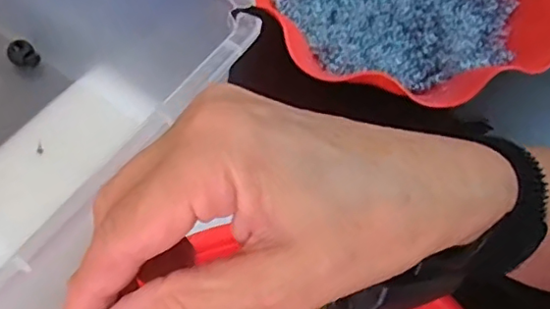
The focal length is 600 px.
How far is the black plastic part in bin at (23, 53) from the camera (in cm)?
42.3
